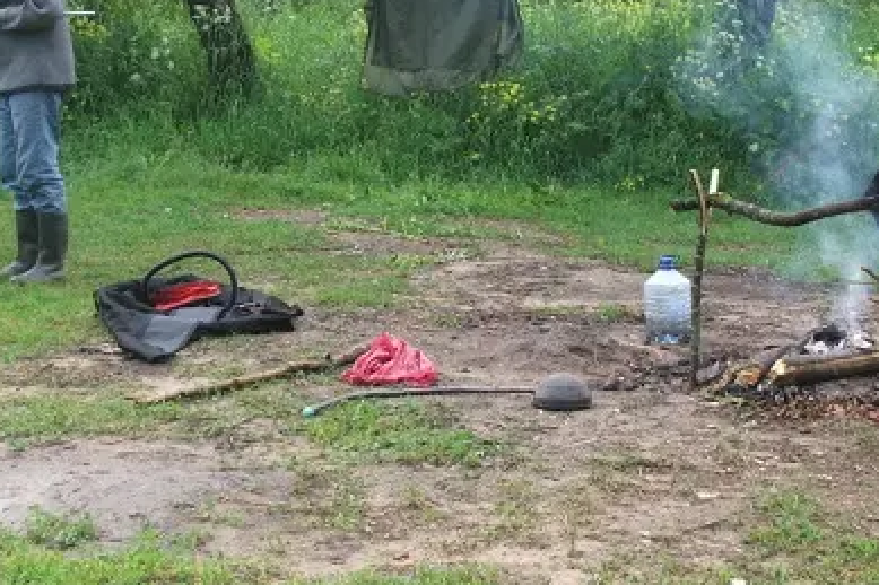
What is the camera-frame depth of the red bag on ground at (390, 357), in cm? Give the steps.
Opposite edges: (342, 375), (439, 374)
True size parallel to the image plane ≈ 35.3 cm
Apparent size = √((439 - 342)² + (375 - 374)²) = 97 px
Focal length ≈ 1500 px
Distance from the camera = focal length × true size / apparent size = 1500 × 35.3 / 97 = 545.9 cm
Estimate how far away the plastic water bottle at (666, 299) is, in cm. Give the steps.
Opposite edges: (667, 254), (666, 344)
True size parallel to the image plane ≈ 36.7 cm
Apparent size = √((667 - 666)² + (344 - 254)²) = 90 px
Distance from the camera = focal length × true size / apparent size = 1500 × 36.7 / 90 = 611.7 cm
